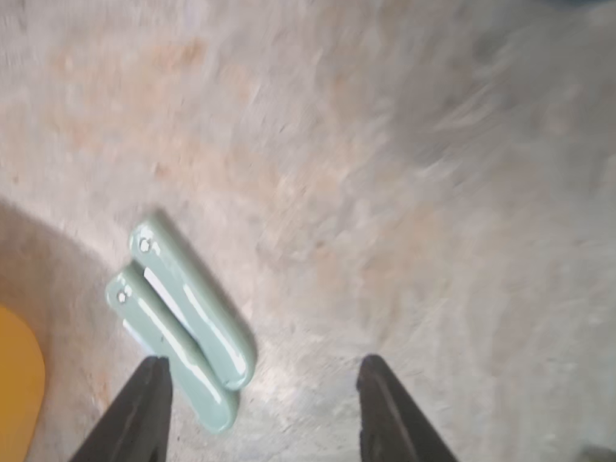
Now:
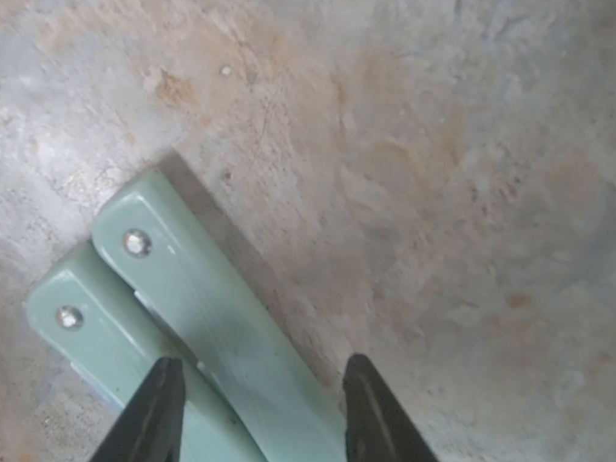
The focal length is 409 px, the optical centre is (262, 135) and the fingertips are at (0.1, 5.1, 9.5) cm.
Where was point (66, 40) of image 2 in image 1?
[119, 157]
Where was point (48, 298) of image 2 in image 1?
[113, 287]
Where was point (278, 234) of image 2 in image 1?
[210, 228]
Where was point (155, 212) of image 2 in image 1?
[152, 232]
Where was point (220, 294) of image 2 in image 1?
[183, 274]
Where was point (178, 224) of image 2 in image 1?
[162, 237]
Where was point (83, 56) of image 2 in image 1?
[126, 163]
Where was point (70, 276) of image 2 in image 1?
[122, 277]
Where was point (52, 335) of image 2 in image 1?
[115, 306]
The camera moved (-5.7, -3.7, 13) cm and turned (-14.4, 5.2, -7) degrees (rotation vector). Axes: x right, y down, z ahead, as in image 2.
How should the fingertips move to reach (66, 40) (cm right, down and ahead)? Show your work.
Match in image 1: (119, 157)
Lens distortion: small
Corrected for the turn = (119, 157) rotated by (14.4, -5.2, 7) degrees = (76, 31)
Disparity in x = 76 - 66 = 10 px
Pixels from centre = 76 - 262 = -186 px
Depth = (focal length × move right - pixels from centre × move ahead) / disparity = (409 × (-5.7) - (-186) × 13) / 10 = (-2331.3 - (-2418)) / 10 = 86.7 / 10 = 8.7 cm
Right of the camera ≈ -4.2 cm
Down from the camera ≈ -1.8 cm
From the fingertips = (right, down, depth) - fingertips = (-4.2, -1.8, 8.7) - (0.1, 5.1, 9.5) = (-4.3, -6.9, -0.8) cm
Is that point where the fingertips would close? no
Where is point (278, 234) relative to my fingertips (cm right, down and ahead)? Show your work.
Match in image 1: (210, 228)
Lens distortion: small
Corrected for the turn = (210, 228) rotated by (14.4, -5.2, 7) degrees = (169, 115)
Disparity in y = 115 - 234 = -119 px
Pixels from centre = 115 - 135 = -20 px
Depth = (focal length × move down - pixels from centre × move ahead) / disparity = (409 × (-3.7) - (-20) × 13) / (-119) = (-1513.3 - (-260)) / (-119) = -1253.3 / (-119) = 10.5 cm
Right of the camera = (x - centre x) × depth / focal length = (278 - 262) × 10.5 / 409 = 0.4 cm
Down from the camera = (y - centre y) × depth / focal length = (234 - 135) × 10.5 / 409 = 2.5 cm
From the fingertips = (right, down, depth) - fingertips = (0.4, 2.5, 10.5) - (0.1, 5.1, 9.5) = (0.3, -2.6, 1.0) cm
Is that point where the fingertips would close? no
